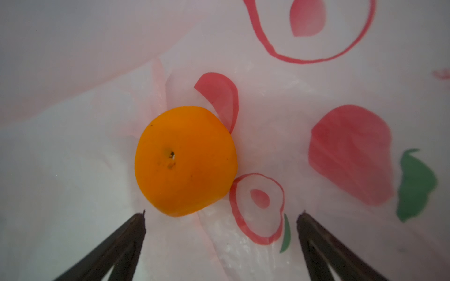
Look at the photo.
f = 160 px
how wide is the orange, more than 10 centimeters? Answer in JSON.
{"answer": false}
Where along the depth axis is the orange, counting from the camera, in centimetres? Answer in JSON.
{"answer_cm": 10.6}
